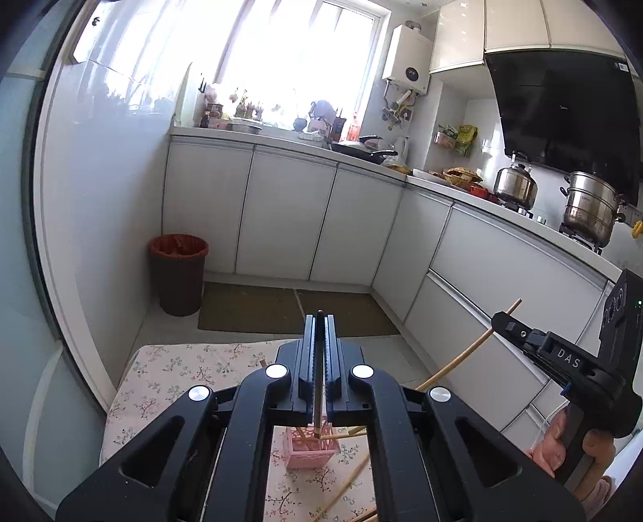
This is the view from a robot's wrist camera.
How far apart are the red liner at (179, 245) and the surface at (240, 231) in real space, point to point? A rough figure will do. Answer: 302 mm
If I'm looking through this camera, how far away is the floral-cloth table at (176, 373)? A rough figure will do. Answer: 431 mm
Can you tell how far the red liner at (179, 245) is from the camera? A rough figure will do. Answer: 992 mm
Does the surface at (233, 240) appear deeper in the image than the surface at (521, 264)? Yes or no? Answer: Yes
distance the floral-cloth table at (176, 373) and the surface at (233, 240)
A rough figure will do. Answer: 802 mm
When you look at this photo, can you tell me which of the two, the pink perforated basket at (307, 451) or the surface at (240, 231), is positioned farther away from the camera that took it? Answer: The surface at (240, 231)
